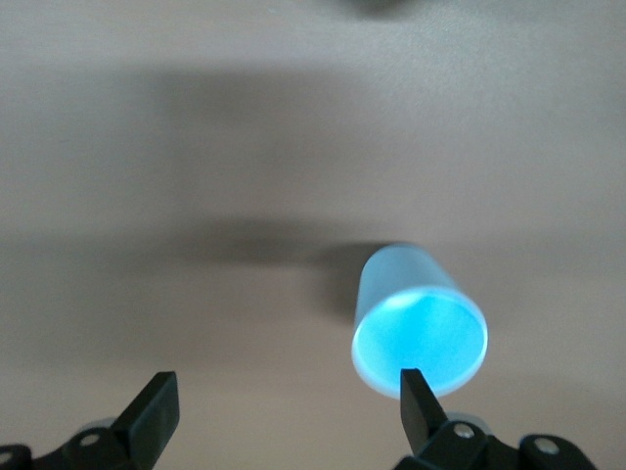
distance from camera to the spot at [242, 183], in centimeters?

The camera is 27.2 cm from the spot at [242, 183].

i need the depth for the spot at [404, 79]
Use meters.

It's roughly 0.239 m from the lens.

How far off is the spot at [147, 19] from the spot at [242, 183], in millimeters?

It's about 117 mm.

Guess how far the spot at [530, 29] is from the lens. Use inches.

The spot at [530, 29] sits about 8.8 in away.

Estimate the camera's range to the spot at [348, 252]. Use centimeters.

29.1 cm or so.

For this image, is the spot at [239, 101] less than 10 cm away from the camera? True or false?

False

